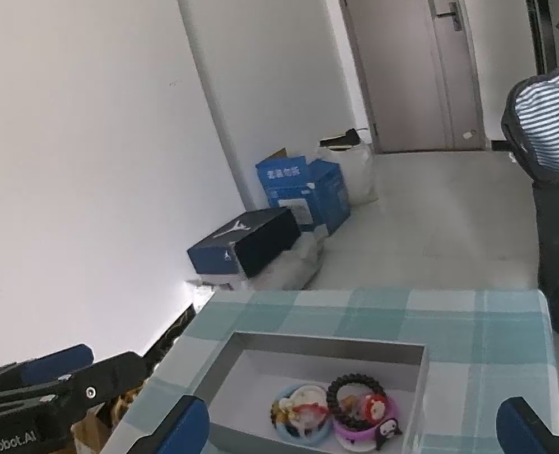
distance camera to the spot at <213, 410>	27.4 cm.
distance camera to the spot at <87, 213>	96.9 cm.
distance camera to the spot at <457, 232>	123.8 cm.
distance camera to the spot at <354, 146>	160.1 cm.
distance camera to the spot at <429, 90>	213.2 cm.
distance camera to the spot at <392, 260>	120.8 cm.
